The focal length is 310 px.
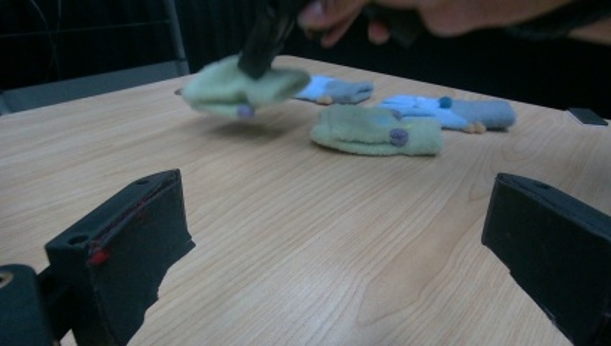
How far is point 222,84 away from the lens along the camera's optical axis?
0.921 ft

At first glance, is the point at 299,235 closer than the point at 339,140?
Yes

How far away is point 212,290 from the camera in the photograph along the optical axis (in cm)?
15.8

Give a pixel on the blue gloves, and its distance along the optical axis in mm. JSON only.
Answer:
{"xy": [448, 110], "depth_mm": 332}

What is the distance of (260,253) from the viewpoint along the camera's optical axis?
0.179m

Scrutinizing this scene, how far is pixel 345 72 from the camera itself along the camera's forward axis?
510 millimetres

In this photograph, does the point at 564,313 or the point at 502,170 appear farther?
the point at 502,170

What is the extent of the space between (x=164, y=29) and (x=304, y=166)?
59.15 inches

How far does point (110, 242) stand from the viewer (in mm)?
61

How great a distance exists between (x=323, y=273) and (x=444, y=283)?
6.2 centimetres

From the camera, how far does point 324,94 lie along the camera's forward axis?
386 millimetres

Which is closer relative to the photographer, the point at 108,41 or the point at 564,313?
the point at 564,313

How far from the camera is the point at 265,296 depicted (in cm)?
15.4

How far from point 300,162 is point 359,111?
0.258ft

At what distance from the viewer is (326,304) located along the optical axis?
0.491 ft

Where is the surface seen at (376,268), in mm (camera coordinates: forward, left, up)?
(167, -38, -51)

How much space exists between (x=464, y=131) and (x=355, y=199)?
16.5cm

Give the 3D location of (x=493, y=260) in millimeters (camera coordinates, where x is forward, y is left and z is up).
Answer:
(170, -103, -48)
